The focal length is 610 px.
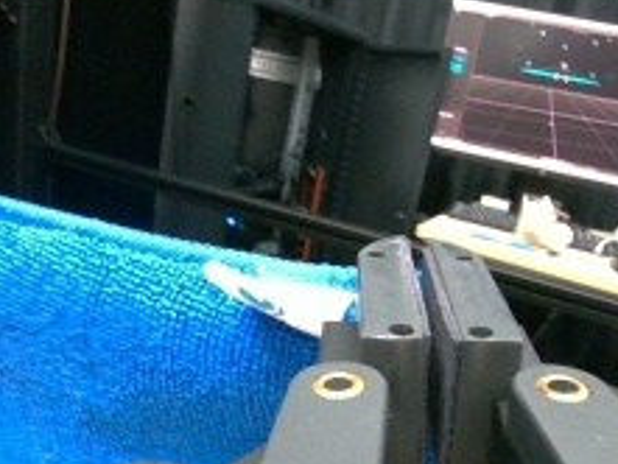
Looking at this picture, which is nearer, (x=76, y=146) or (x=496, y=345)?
(x=496, y=345)

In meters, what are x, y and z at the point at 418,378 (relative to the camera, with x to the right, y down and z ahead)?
(0.015, 0.020, 0.082)

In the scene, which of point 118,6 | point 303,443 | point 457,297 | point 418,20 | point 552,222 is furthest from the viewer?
point 418,20

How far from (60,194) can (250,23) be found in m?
0.602

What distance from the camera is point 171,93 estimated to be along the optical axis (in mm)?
1410

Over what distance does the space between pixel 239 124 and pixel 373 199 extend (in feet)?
1.470

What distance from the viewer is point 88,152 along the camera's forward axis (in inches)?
53.77

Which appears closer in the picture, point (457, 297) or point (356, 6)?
point (457, 297)

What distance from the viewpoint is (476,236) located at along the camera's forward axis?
1212 mm

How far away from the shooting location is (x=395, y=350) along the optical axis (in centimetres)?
8.1

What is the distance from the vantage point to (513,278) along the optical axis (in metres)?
0.977

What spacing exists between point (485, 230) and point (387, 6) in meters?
1.066

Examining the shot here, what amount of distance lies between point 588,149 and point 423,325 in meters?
1.468

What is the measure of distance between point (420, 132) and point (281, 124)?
698 mm

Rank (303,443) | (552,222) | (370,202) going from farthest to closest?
(370,202)
(552,222)
(303,443)

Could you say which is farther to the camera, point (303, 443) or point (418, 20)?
point (418, 20)

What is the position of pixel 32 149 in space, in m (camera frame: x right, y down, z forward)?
(-0.604, -0.178, 1.406)

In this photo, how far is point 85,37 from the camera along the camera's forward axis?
4.573 ft

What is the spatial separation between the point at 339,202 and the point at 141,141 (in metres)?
0.780

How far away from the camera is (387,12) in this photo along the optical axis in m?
2.029

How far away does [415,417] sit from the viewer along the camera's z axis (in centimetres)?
8.3

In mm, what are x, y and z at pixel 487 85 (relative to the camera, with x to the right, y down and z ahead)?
(431, -350, 1444)

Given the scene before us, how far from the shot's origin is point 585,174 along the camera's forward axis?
139.8 cm
